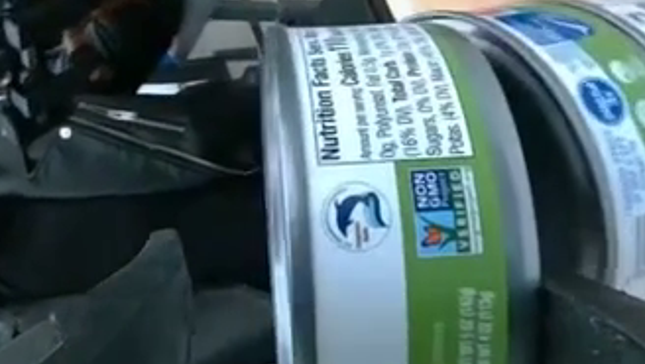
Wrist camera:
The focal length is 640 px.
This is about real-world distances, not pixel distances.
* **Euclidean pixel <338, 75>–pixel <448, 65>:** 1.8 centimeters
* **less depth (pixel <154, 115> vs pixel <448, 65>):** pixel <448, 65>
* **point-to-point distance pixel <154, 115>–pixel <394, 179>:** 78.4 centimeters
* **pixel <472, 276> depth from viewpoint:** 9.1 centimeters
